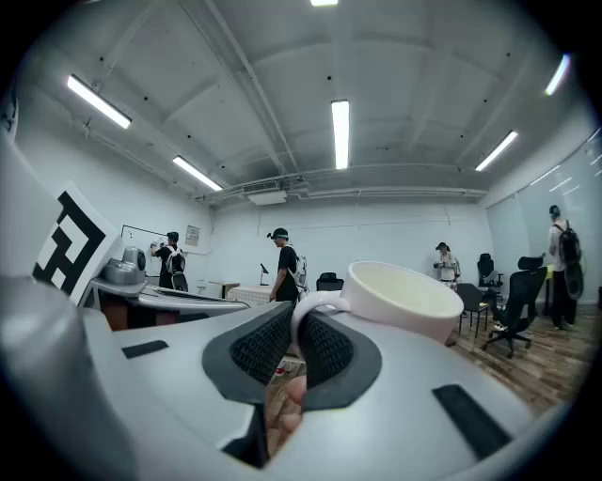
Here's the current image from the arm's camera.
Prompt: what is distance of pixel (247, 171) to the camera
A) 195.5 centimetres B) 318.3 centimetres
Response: B

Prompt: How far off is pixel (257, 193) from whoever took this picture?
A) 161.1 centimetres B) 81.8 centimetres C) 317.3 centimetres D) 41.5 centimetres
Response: C

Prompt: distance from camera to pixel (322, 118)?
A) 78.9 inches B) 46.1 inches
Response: A

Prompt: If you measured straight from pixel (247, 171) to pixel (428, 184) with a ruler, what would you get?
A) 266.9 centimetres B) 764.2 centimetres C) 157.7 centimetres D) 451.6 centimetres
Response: D

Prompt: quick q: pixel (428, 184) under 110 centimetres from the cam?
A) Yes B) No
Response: B

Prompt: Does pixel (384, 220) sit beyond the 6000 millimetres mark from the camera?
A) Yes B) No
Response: B

